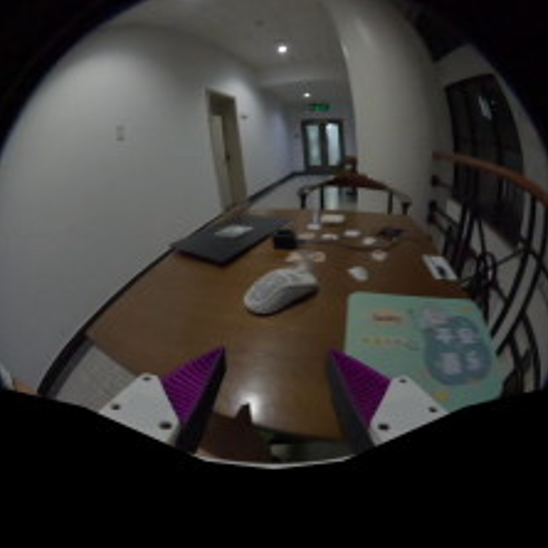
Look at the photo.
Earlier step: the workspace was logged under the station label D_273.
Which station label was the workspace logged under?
D_273
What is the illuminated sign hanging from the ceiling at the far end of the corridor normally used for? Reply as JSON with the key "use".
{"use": "showing people the way to an exit"}
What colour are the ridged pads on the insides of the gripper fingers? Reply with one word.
Purple
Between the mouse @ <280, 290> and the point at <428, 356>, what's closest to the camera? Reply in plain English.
Comparing how far the mouse @ <280, 290> and the point at <428, 356> are from the camera, the nearer is the point at <428, 356>.
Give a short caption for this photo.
Robot gripper facing a cluttered wooden table
